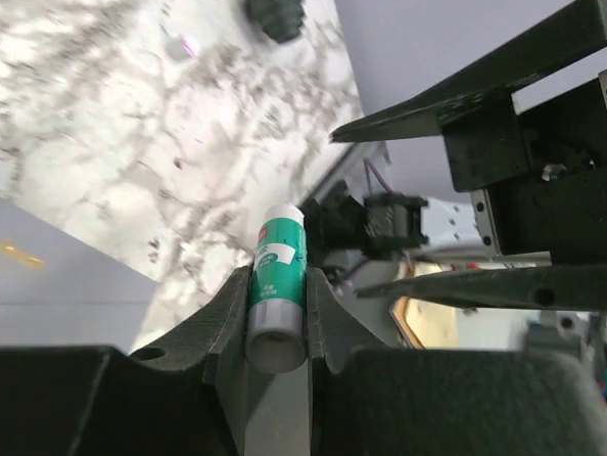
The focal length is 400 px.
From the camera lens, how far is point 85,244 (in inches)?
11.56

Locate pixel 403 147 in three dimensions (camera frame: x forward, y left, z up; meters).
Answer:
(0.811, -0.201, 0.162)

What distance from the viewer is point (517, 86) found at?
18.4 centimetres

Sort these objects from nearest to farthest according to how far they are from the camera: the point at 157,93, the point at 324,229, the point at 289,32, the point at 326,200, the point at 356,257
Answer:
1. the point at 157,93
2. the point at 289,32
3. the point at 324,229
4. the point at 326,200
5. the point at 356,257

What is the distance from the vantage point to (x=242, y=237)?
0.449 m

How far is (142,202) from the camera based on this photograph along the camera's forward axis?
1.109 feet

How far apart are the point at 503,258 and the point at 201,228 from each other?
0.895 ft

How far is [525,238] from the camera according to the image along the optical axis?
0.208m

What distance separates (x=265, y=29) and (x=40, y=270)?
1.127ft

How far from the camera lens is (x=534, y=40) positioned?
0.555 ft

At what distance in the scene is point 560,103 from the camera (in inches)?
7.57

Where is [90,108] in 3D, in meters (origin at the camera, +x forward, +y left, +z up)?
(0.300, 0.162, 0.091)

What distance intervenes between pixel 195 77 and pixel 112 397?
40.8 centimetres

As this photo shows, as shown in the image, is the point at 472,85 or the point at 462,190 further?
the point at 462,190

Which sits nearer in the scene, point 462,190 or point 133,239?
point 462,190

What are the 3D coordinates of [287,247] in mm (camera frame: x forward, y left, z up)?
(146, 6, -7)

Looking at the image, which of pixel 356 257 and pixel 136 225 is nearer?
pixel 136 225

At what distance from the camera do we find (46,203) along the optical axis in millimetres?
272

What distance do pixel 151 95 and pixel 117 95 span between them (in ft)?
0.116

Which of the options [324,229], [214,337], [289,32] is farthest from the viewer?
[324,229]

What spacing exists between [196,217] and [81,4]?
0.195m

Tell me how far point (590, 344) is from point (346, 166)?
1.515 feet

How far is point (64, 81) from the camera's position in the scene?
284 millimetres
